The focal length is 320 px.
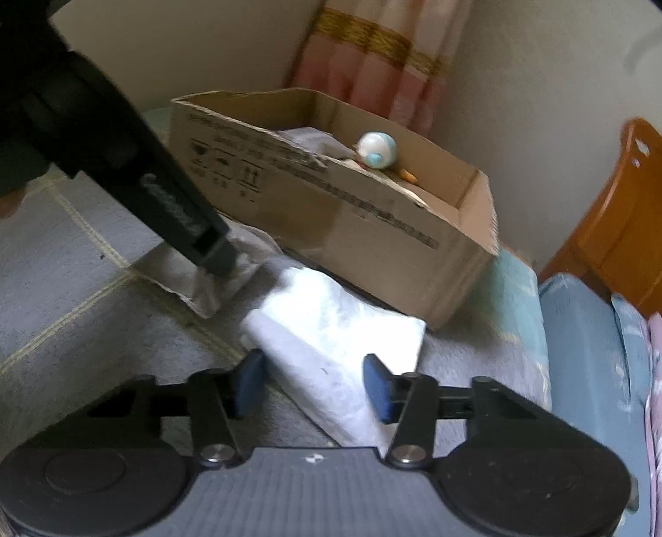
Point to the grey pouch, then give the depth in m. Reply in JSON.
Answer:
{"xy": [203, 285], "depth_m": 0.168}

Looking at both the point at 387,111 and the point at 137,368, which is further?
the point at 387,111

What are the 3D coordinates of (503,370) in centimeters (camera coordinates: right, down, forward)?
(13.8, 7.8, 22.1)

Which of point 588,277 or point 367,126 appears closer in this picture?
point 367,126

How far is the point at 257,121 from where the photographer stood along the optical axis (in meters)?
0.326

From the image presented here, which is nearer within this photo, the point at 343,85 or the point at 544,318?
the point at 343,85

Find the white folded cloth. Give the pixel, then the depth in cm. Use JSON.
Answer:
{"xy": [339, 334], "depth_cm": 19.1}

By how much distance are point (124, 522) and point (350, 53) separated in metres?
0.786

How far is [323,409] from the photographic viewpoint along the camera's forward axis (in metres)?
0.135

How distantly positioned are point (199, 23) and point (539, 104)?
39.38 inches

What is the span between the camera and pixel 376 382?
110 mm

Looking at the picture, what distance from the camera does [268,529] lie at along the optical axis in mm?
35

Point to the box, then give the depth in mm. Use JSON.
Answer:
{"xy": [369, 246], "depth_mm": 205}

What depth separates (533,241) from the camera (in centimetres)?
103.4

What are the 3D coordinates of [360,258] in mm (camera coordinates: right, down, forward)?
(20, -7, 212)

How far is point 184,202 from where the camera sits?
8.5 cm

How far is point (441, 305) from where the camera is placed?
8.06 inches

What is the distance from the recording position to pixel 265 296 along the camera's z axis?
201 mm

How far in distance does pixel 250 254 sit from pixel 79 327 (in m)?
0.112
